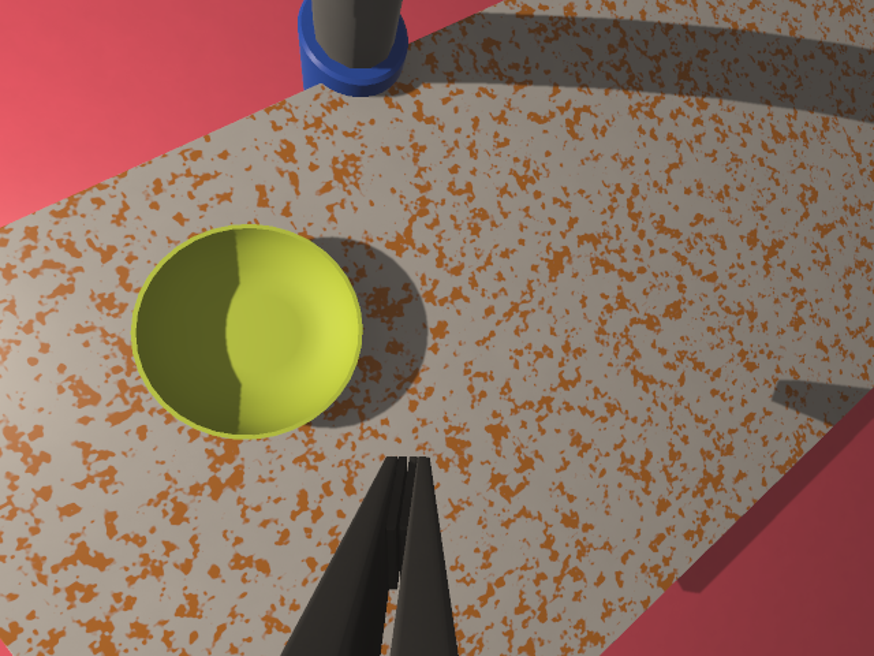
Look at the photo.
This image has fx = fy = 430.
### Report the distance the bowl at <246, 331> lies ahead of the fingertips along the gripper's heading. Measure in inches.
8.2 inches

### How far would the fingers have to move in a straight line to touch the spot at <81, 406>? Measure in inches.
12.0 inches

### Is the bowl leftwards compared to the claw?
yep

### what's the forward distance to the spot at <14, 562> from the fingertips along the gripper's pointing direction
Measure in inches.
5.0 inches

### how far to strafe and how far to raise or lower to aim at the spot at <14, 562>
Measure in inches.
11.0 inches to the left, 6.0 inches down

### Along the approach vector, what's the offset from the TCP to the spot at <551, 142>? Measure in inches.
13.2 inches

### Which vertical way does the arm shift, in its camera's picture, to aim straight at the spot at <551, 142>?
up

